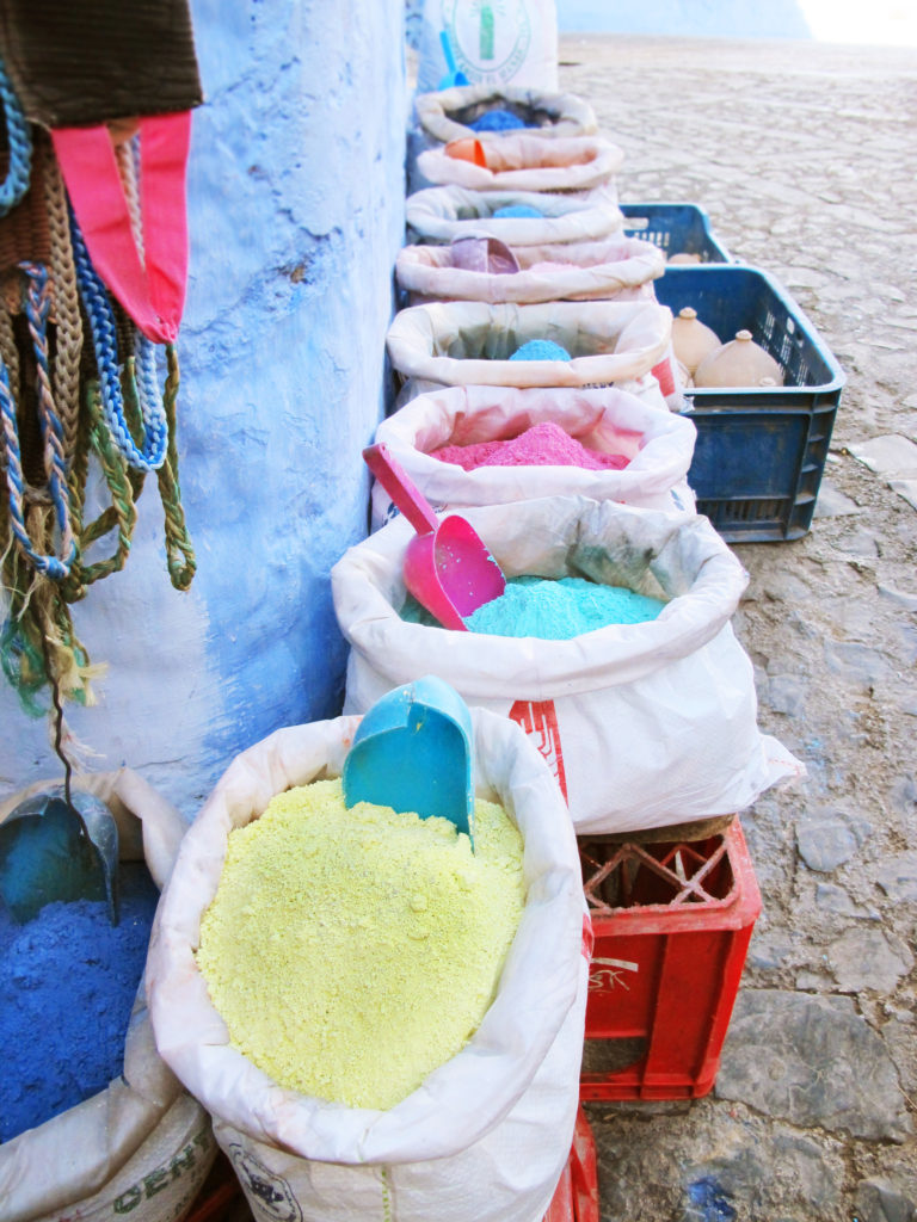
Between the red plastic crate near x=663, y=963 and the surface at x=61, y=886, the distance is 0.69 m.
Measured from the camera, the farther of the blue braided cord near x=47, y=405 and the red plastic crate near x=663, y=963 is the red plastic crate.
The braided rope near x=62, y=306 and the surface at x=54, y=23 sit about 0.21 m from each other.
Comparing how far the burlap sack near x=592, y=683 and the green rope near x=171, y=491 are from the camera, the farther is the burlap sack.
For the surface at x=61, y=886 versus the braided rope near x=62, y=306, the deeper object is the surface at x=61, y=886.
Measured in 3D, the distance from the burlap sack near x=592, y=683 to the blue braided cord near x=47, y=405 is 0.65 m.
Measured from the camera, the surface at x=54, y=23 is 0.97 m away.
